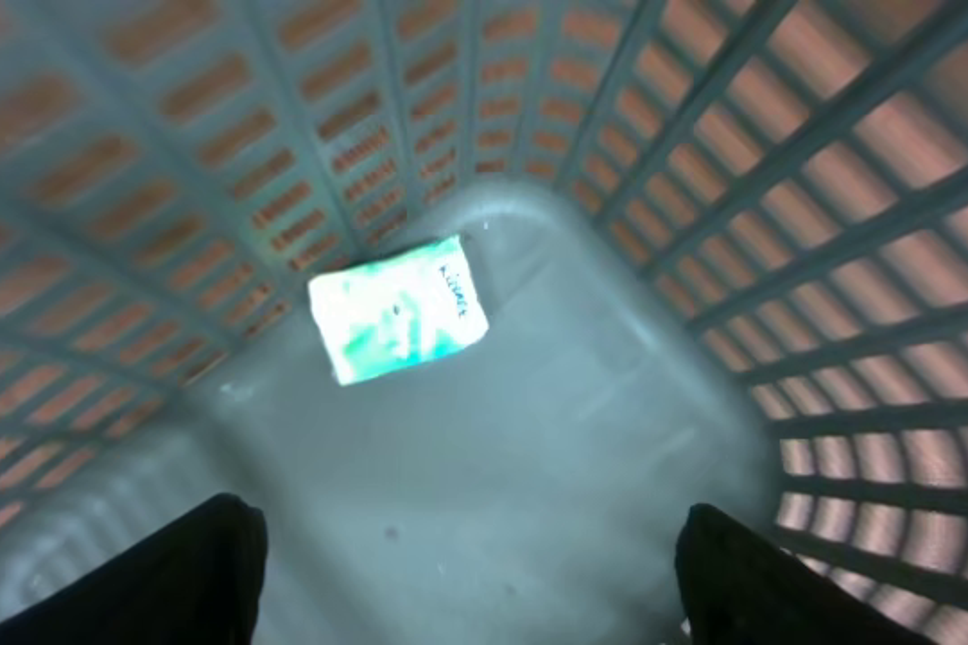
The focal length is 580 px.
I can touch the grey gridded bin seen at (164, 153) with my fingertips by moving 3 in left, 2 in up and 4 in forward.
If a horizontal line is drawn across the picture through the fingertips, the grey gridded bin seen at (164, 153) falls above it.
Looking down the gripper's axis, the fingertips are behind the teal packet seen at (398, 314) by 7 in.
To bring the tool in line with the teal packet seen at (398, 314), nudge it left.
